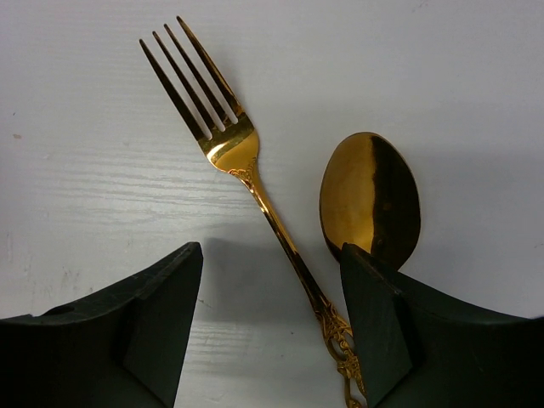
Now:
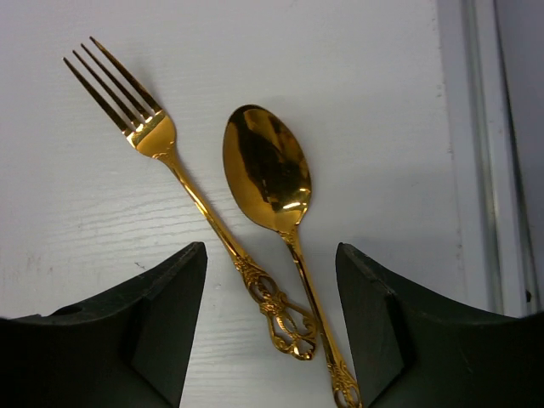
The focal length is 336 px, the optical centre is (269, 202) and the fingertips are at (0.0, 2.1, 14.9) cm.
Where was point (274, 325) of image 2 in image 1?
[351, 386]
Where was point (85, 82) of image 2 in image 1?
[160, 73]
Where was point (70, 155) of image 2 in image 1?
[127, 157]
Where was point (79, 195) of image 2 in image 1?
[132, 206]
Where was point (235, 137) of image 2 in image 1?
[344, 168]
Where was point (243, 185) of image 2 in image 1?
[336, 221]
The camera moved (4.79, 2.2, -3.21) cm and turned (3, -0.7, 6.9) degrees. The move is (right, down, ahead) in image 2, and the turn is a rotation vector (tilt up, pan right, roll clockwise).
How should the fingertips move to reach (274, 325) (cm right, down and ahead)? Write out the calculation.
Match in image 1: (351, 386)
Lens distortion: small
Corrected for the turn = (351, 386) rotated by (-3, 0.7, -6.9) degrees = (381, 398)
Parallax in x = 381 - 274 = 107 px
Pixels from centre = 381 - 269 = 112 px
Depth = (focal length · move right - pixels from centre · move ahead) / parallax = (336 · 4.79 - 112 · (-3.21)) / 107 = (1609.44 - (-359.52)) / 107 = 1968.96 / 107 = 18.4 cm
Right of the camera = (x - centre x) · depth / focal length = (274 - 269) · 18.4 / 336 = 0.3 cm
Down from the camera = (y - centre y) · depth / focal length = (325 - 202) · 18.4 / 336 = 6.7 cm
From the fingertips = (right, down, depth) - fingertips = (0.3, 6.7, 18.4) - (0.0, 2.1, 14.9) = (0.3, 4.6, 3.5) cm
Would closing now pinch that exact spot? no
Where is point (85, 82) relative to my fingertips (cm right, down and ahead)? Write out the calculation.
Match in image 1: (160, 73)
Lens distortion: small
Corrected for the turn = (160, 73) rotated by (-3, 0.7, -6.9) degrees = (153, 107)
Parallax in x = 153 - 85 = 68 px
Pixels from centre = 153 - 269 = -116 px
Depth = (focal length · move right - pixels from centre · move ahead) / parallax = (336 · 4.79 - (-116) · (-3.21)) / 68 = (1609.44 - 372.36) / 68 = 1237.08 / 68 = 18.2 cm
Right of the camera ≈ -10.1 cm
Down from the camera ≈ -6.6 cm
From the fingertips = (right, down, depth) - fingertips = (-10.1, -6.6, 18.2) - (0.0, 2.1, 14.9) = (-10.1, -8.7, 3.3) cm
Would closing now pinch that exact spot? no
